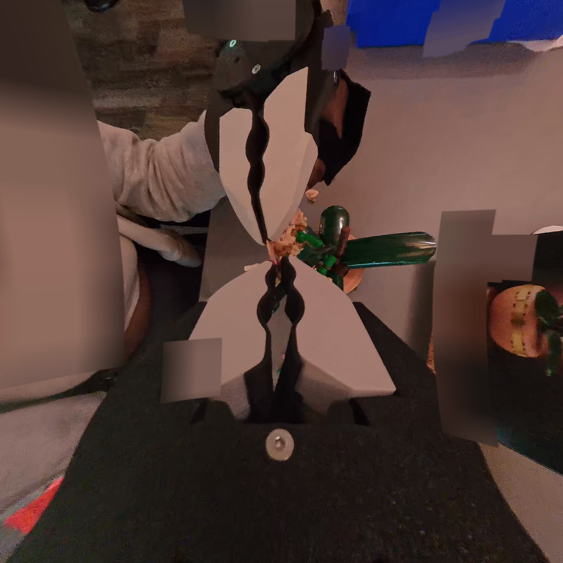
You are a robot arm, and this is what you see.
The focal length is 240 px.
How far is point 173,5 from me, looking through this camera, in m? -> About 1.291 m.
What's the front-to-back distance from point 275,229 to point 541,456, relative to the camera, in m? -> About 0.059 m.
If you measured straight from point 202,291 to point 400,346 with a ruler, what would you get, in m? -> About 0.336 m.
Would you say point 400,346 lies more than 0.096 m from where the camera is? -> No.
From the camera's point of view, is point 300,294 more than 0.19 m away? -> No.
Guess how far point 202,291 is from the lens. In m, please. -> About 0.370 m.
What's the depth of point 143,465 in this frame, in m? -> About 0.046 m.
